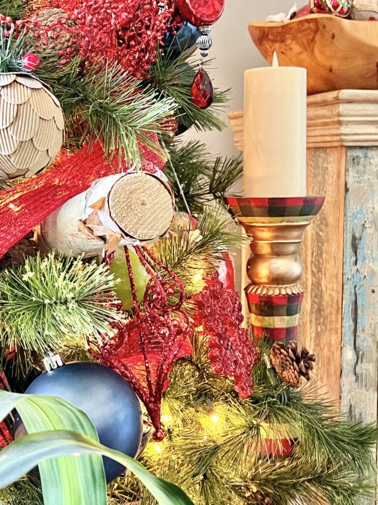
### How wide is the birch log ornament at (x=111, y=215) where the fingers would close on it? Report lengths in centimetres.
6.0 centimetres

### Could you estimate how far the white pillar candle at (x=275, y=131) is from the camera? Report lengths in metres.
1.021 metres

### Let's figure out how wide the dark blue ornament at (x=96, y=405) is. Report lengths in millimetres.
102 millimetres

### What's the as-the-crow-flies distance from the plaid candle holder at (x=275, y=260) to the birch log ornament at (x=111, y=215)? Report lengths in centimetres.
37.0 centimetres

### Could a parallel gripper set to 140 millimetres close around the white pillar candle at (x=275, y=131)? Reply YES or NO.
YES

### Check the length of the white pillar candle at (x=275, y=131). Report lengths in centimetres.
17.3 centimetres

